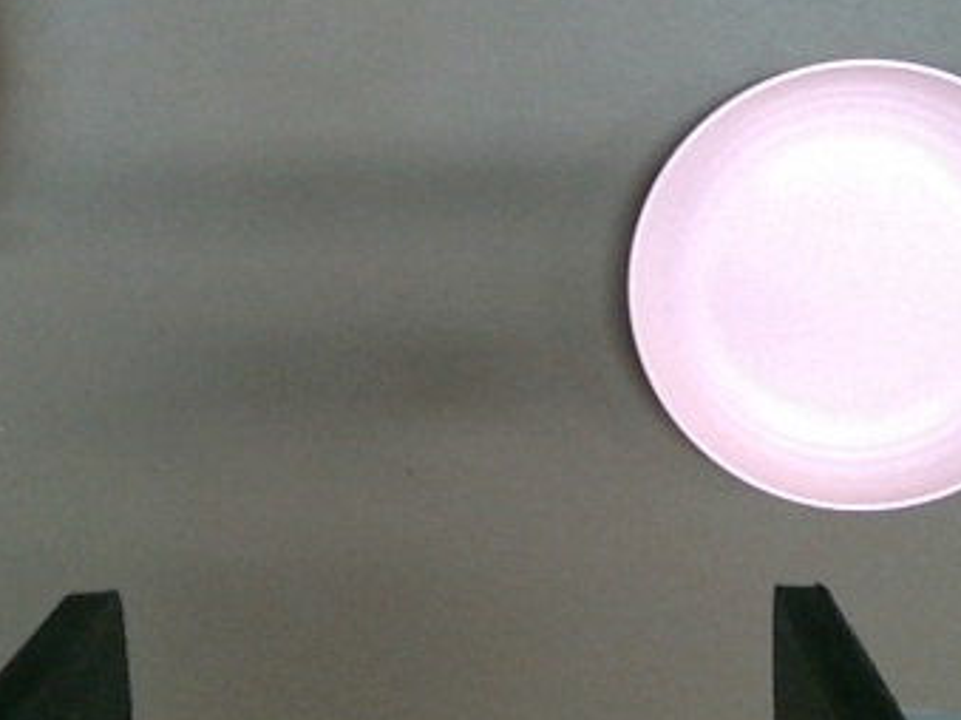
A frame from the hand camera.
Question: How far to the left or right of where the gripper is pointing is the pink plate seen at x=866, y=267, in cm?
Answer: right by 16.5 centimetres

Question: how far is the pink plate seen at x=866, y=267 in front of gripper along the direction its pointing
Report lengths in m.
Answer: roughly 0.318 metres

